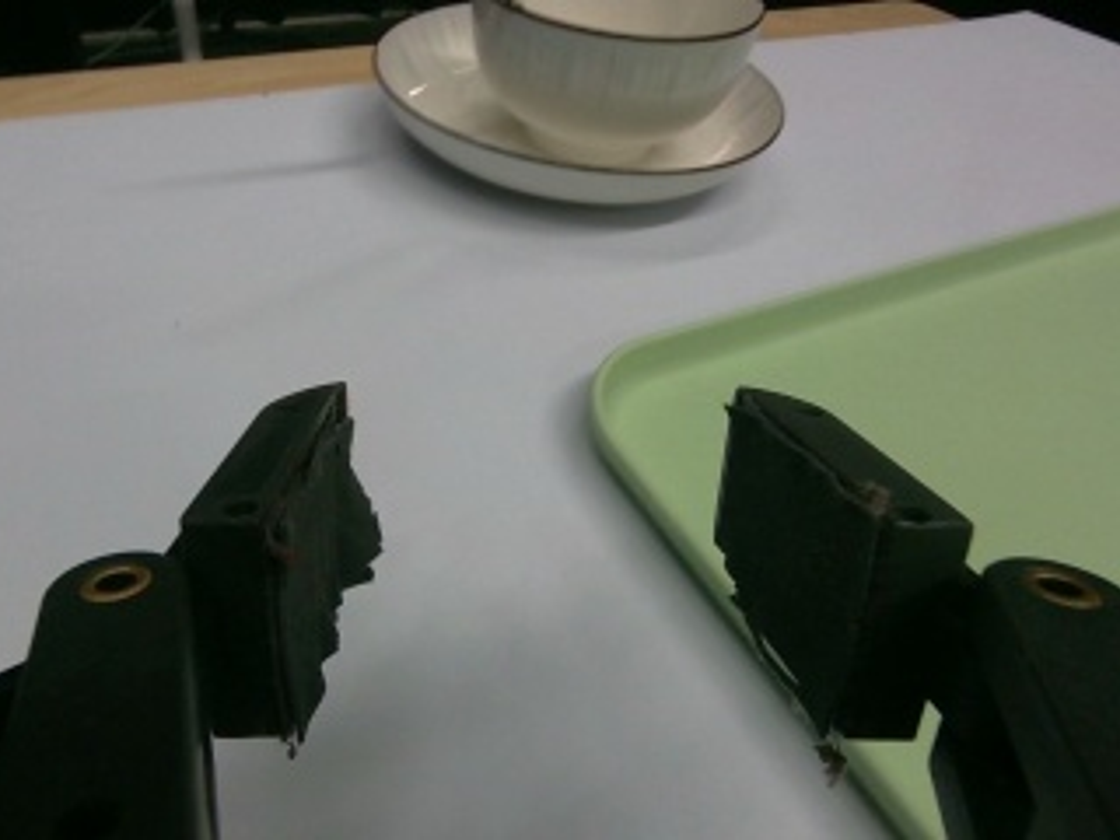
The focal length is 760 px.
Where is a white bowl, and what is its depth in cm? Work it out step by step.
Position in the image: (610, 71)
Endpoints: (488, 82), (733, 82)
Span in pixels = 733 − 488 = 245 px
Actual span ≈ 9.4 cm
Depth = focal length × actual span ÷ span in pixels = 760 × 9.4 ÷ 245 = 29.2 cm
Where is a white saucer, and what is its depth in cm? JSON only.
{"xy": [439, 96], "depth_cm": 35.4}
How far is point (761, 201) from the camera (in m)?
0.34
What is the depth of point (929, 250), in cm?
32.1
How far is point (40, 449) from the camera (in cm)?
20.4
